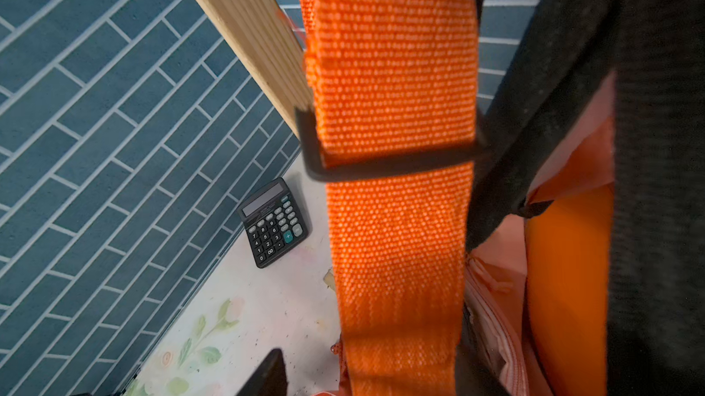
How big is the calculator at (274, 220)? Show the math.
Real span ≈ 11.8 cm
Opposite edges: (246, 235), (298, 208)
Apparent span = √((298 - 246)² + (235 - 208)²) = 59 px
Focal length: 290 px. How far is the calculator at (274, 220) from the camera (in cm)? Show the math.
Depth = focal length × real span / apparent span = 290 × 11.8 / 59 = 58.0 cm
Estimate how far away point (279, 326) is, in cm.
49.3
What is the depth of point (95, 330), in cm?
53.2
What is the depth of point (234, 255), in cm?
60.9
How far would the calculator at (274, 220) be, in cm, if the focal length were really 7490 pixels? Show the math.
Depth = focal length × real span / apparent span = 7490 × 11.8 / 59 = 1498.0 cm
